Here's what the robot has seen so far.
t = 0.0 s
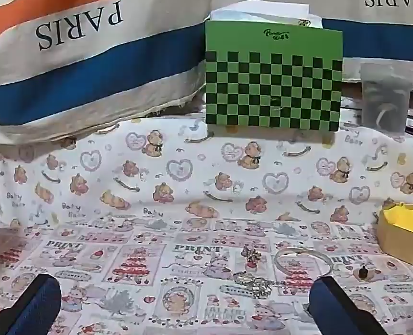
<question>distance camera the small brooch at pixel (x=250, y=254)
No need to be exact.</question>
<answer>Roughly 322 mm</answer>
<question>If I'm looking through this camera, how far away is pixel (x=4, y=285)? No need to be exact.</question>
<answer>Roughly 243 mm</answer>
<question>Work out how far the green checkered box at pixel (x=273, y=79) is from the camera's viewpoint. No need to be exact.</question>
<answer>Roughly 345 mm</answer>
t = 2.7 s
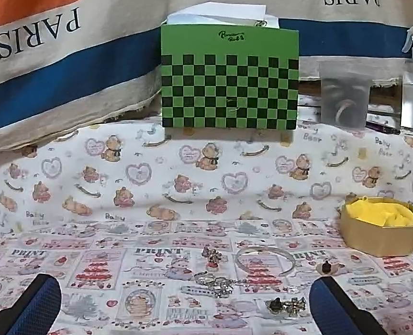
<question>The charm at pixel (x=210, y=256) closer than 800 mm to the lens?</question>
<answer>Yes</answer>
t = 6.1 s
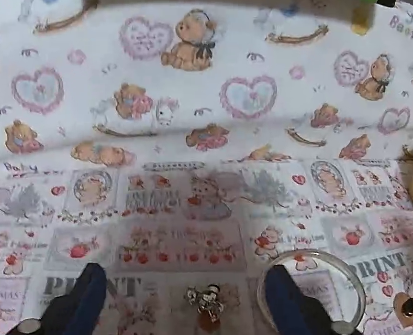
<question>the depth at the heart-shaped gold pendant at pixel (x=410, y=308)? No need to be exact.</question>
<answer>Roughly 137 mm</answer>
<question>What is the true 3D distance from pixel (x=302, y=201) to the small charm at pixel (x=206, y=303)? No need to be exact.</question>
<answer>Roughly 102 mm</answer>
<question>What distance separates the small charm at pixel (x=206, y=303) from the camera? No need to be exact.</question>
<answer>Roughly 139 mm</answer>
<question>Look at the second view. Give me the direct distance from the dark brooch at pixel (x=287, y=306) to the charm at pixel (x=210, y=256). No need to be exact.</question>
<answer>Roughly 112 mm</answer>
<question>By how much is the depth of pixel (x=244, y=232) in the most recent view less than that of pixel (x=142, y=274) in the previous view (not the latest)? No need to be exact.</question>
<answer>103 mm</answer>
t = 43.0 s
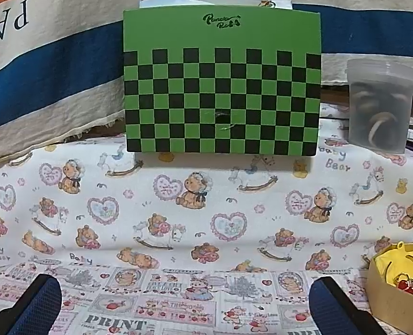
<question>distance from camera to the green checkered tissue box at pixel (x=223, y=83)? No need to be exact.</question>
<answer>Roughly 244 mm</answer>
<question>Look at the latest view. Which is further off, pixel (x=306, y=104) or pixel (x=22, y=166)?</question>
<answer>Pixel (x=22, y=166)</answer>
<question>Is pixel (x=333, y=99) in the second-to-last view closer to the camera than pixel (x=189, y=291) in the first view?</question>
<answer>Yes</answer>
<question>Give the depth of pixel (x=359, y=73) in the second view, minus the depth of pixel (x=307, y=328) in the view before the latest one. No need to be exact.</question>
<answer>316 mm</answer>
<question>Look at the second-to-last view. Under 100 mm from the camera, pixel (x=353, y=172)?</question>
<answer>No</answer>
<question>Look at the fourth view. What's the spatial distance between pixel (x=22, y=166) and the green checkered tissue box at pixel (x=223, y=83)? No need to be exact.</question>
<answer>Roughly 238 mm</answer>
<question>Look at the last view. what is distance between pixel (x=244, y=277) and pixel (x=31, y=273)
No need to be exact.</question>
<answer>Roughly 249 mm</answer>
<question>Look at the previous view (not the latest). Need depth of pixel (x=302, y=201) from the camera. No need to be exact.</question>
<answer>Roughly 199 mm</answer>
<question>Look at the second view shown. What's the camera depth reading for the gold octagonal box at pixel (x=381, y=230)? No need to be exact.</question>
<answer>Roughly 311 mm</answer>
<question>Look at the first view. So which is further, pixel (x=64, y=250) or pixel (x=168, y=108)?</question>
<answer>Pixel (x=168, y=108)</answer>
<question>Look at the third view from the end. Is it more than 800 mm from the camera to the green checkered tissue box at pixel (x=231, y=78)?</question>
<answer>No</answer>
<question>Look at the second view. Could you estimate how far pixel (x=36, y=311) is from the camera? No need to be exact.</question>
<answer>Roughly 75 mm</answer>
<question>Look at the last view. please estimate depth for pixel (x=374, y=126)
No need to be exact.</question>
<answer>Roughly 298 mm</answer>
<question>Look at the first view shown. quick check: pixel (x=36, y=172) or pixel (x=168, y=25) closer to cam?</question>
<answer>Pixel (x=168, y=25)</answer>
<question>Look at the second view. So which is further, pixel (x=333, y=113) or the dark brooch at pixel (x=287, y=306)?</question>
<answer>Pixel (x=333, y=113)</answer>
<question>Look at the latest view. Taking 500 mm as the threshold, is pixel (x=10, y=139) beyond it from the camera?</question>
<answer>No</answer>
